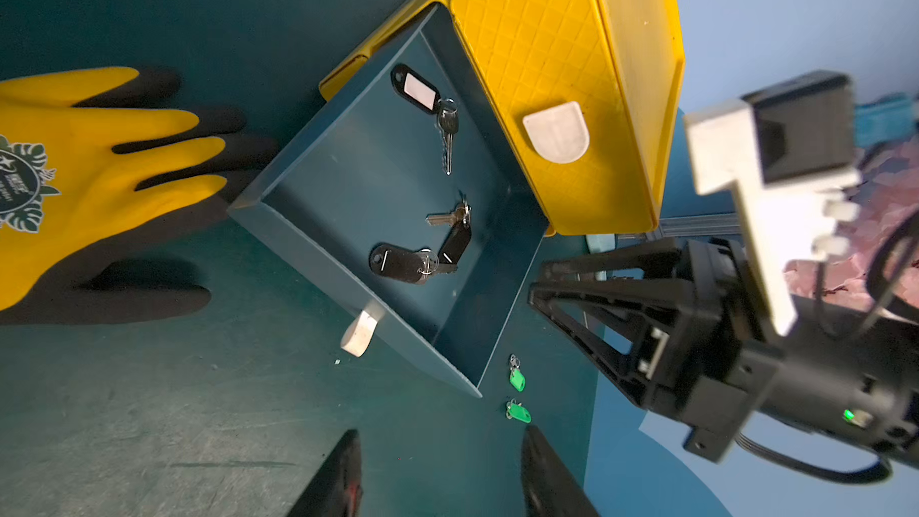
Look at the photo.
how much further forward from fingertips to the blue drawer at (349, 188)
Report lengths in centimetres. about 13.9 cm
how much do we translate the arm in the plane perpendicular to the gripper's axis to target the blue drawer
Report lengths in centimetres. 5.8 cm to the left; 1.7 cm up
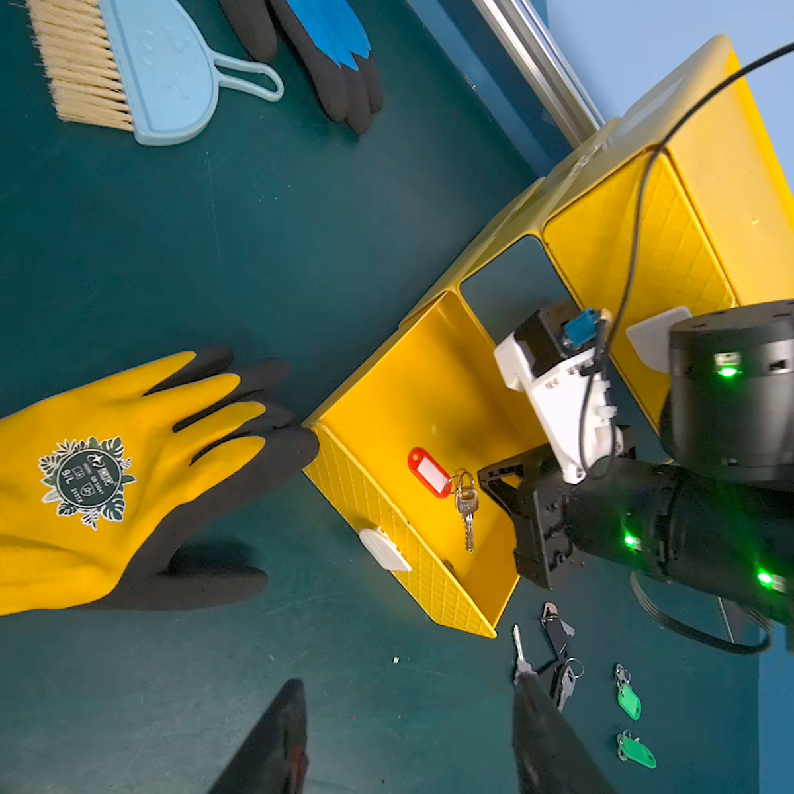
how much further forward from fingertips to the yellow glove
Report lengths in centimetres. about 10.0 cm
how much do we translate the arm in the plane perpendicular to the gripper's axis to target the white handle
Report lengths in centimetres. 13.1 cm to the left; 16.1 cm up
